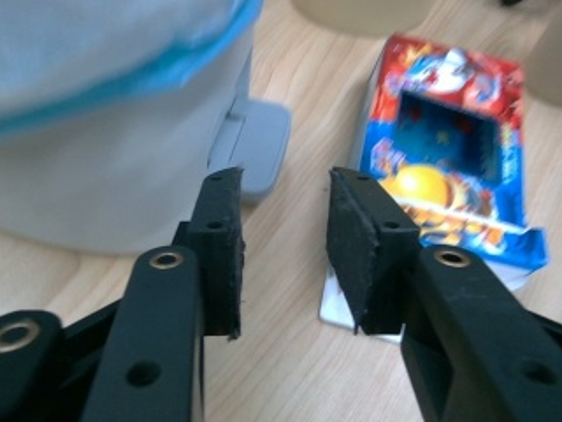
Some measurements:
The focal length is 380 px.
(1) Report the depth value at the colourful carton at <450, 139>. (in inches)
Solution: About 10.8 in from the camera.
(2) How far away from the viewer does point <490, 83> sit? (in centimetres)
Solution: Its depth is about 24.7 cm.
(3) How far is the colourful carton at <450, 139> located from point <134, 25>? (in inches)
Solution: ~9.5 in
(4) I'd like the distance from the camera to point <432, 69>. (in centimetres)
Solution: 24.5 cm from the camera.
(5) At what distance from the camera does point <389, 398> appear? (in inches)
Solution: Depth: 7.3 in.
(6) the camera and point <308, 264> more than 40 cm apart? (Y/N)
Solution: N
